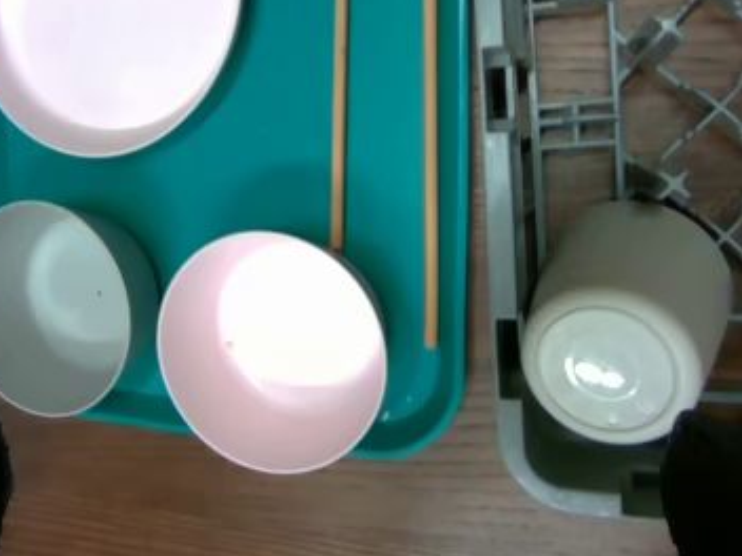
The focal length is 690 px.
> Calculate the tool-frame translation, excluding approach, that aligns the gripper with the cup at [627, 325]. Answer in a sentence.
Go 9.2 cm right and 5.6 cm down.
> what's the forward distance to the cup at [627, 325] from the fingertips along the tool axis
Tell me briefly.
About 10.8 cm, forward only.
